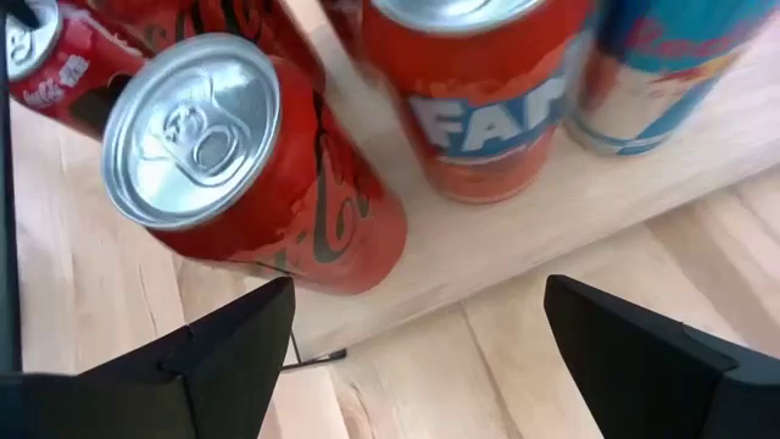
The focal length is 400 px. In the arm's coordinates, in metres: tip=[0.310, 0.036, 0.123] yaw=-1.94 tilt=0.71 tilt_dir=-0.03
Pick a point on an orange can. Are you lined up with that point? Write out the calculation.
Orange can: at (467, 55)
Spot straight below the gripper: (465, 319)
Gap right in the picture ≈ 0.017 m
Gap up in the picture ≈ 0.052 m
Picture right, in the arm's axes = (cos(yaw), sin(yaw)) = (cos(-1.94), sin(-1.94)) = (-0.361, -0.933)
Picture up, in the arm's axes = (-sin(yaw), cos(yaw)) = (0.933, -0.361)
Move = gap right * picture right + gap up * picture up = 0.017 * (-0.361, -0.933) + 0.052 * (0.933, -0.361) = (0.042, -0.035) m
Goal = tip + move = (0.310, 0.036) + (0.042, -0.035) = (0.352, 0.001) m
Length of the move = sqrt(0.042^2 + (-0.035)^2) = 0.055 m
Lined up (within 0.02 m)? 0.055 >= 0.02, so no
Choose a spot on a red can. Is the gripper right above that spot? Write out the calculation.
Red can: at (237, 171)
Spot straight below the gripper: (465, 319)
Gap right in the picture ≈ -0.036 m
Gap up in the picture ≈ 0.024 m
Picture right, in the arm's axes = (cos(yaw), sin(yaw)) = (cos(-1.94), sin(-1.94)) = (-0.361, -0.933)
Picture up, in the arm's axes = (-sin(yaw), cos(yaw)) = (0.933, -0.361)
Move = gap right * picture right + gap up * picture up = -0.036 * (-0.361, -0.933) + 0.024 * (0.933, -0.361) = (0.035, 0.025) m
Goal = tip + move = (0.310, 0.036) + (0.035, 0.025) = (0.345, 0.061) m
Length of the move = sqrt(0.035^2 + 0.025^2) = 0.043 m
Lined up (within 0.02 m)? 0.043 >= 0.02, so no
